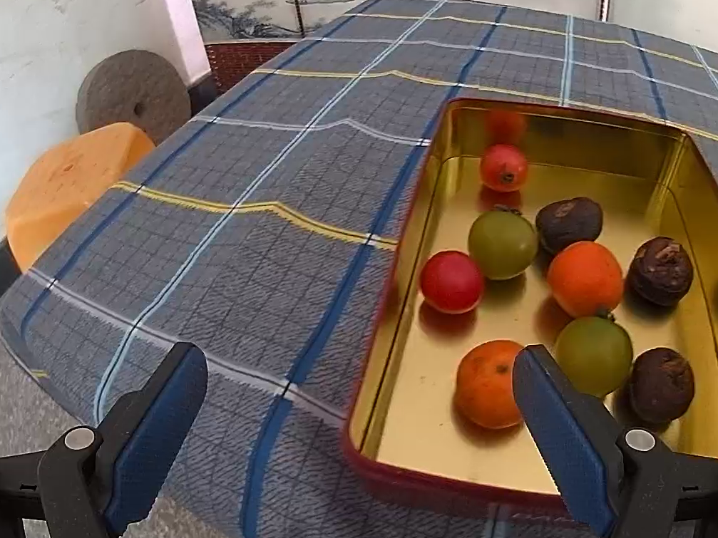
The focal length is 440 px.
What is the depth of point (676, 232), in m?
0.230
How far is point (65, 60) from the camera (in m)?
1.159
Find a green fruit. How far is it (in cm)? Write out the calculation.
Position in the image: (500, 241)
Edges: (482, 214), (523, 271)
Span in pixels = √((523 - 482)² + (271 - 214)²) = 70 px
Actual span ≈ 3.6 cm
Depth = focal length · actual span / span in pixels = 440 · 3.6 / 70 = 22.6 cm
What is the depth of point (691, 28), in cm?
67.4
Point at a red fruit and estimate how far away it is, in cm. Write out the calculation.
Position in the image: (453, 283)
Edges: (420, 282), (484, 282)
Span in pixels = 484 - 420 = 64 px
Actual span ≈ 3.1 cm
Depth = focal length · actual span / span in pixels = 440 · 3.1 / 64 = 21.3 cm
